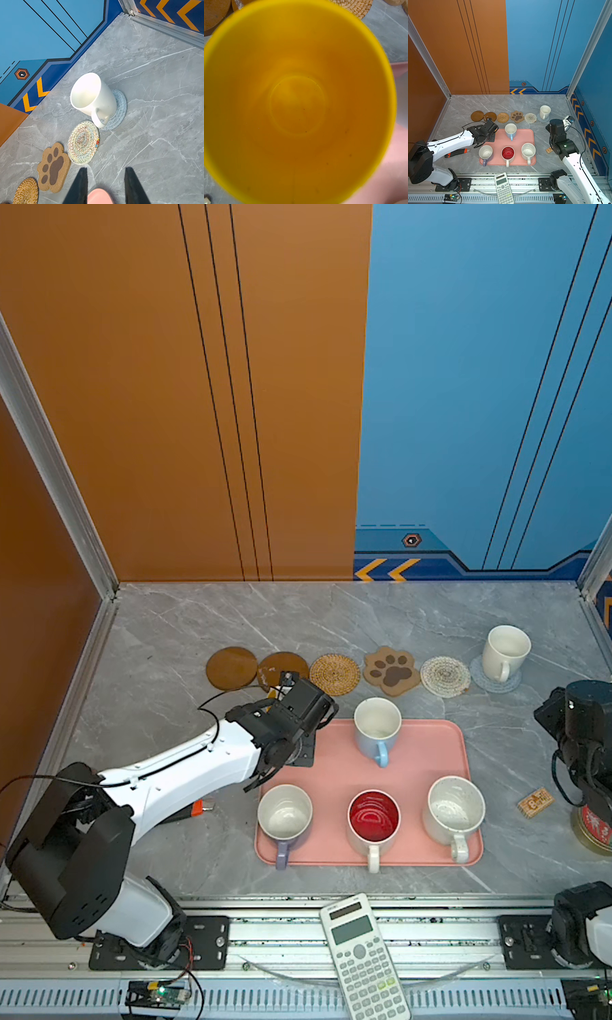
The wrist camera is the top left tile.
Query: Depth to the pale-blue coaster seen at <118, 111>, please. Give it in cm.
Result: 36
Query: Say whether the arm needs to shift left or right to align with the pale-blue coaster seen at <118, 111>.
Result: right
